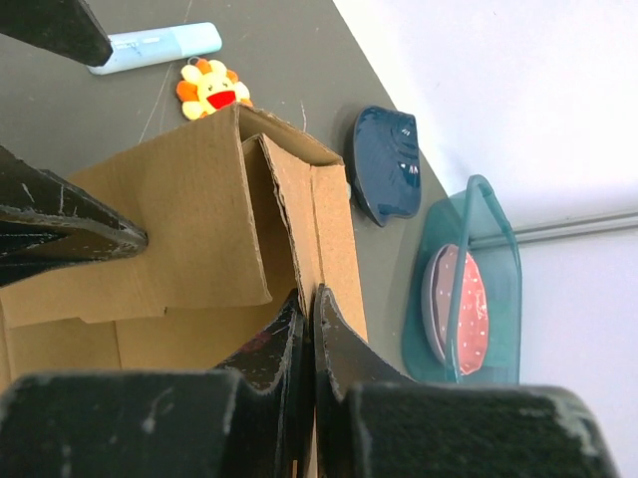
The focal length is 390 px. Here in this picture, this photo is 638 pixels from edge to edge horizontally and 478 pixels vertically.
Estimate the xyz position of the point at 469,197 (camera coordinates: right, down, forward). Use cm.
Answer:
(22.0, -6.6, 57.0)

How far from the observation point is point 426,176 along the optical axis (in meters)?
0.664

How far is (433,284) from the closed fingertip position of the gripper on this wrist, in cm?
42.5

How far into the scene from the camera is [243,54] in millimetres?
378

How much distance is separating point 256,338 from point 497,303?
2.242 ft

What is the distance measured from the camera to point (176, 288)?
0.446 ft

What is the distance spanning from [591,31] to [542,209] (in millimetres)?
320

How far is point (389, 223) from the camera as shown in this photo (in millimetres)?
542

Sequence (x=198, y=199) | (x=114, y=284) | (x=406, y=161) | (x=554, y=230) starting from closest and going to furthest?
1. (x=198, y=199)
2. (x=114, y=284)
3. (x=406, y=161)
4. (x=554, y=230)

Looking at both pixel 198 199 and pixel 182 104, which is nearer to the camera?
pixel 198 199

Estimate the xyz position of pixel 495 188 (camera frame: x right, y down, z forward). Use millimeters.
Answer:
(323, -98, 709)

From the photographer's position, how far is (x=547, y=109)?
0.562m

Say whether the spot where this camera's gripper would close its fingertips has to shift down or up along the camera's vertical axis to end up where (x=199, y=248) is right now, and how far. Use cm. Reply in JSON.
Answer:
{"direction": "up", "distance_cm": 1.8}

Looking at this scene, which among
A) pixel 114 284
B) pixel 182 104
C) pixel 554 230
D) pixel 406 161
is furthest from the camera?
pixel 554 230

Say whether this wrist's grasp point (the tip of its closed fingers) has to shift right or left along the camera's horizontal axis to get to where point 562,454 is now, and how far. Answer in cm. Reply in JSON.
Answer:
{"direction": "right", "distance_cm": 2.2}

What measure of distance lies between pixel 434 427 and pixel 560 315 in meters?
0.723

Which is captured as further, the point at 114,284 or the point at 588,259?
the point at 588,259

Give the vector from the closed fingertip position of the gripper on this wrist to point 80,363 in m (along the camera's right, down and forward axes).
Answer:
(-0.129, 0.047, 0.066)

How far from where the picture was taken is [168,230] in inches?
5.26

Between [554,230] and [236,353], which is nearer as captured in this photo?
[236,353]

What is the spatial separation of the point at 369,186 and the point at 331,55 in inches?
6.97

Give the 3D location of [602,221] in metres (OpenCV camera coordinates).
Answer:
(0.492, -0.036, 0.669)

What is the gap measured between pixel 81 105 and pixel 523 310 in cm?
69.7

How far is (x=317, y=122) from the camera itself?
0.450m

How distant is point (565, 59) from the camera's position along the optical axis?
0.503 m

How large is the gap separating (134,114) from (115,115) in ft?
0.047

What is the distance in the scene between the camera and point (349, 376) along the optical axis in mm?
70
